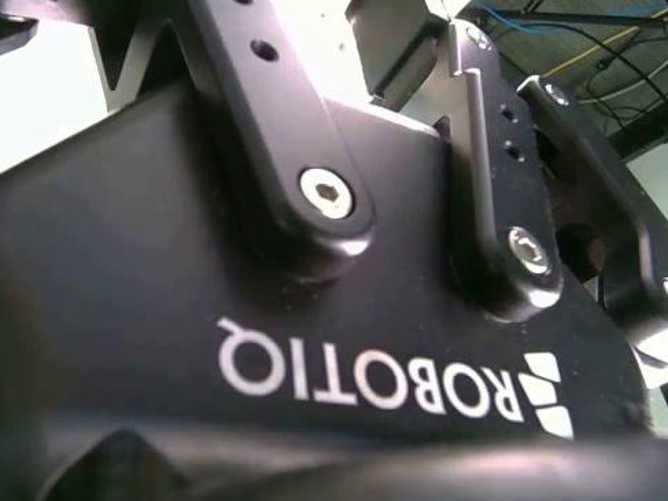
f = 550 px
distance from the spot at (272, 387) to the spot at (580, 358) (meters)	0.06
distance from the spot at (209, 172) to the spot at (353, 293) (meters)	0.03
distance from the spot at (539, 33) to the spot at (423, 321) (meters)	1.40
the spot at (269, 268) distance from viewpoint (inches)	3
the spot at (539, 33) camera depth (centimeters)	130
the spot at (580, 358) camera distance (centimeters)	10
